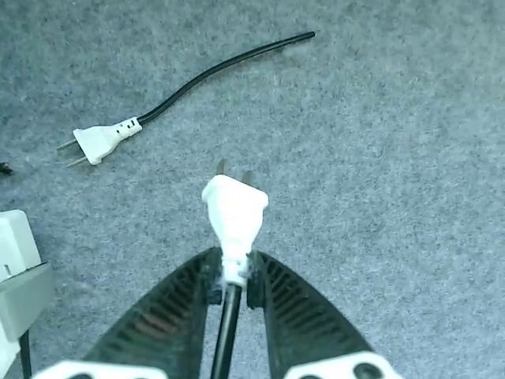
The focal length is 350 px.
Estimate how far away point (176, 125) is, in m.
0.23
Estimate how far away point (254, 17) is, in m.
0.23
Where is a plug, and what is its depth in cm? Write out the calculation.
Pixel: (97, 141)
Edge pixels: (97, 126), (103, 156)
Apparent size = √((103 - 97)² + (156 - 126)²) = 31 px
Actual size ≈ 1.9 cm
Distance = focal length · actual size / apparent size = 350 · 1.9 / 31 = 21.5 cm
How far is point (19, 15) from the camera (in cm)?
21.5
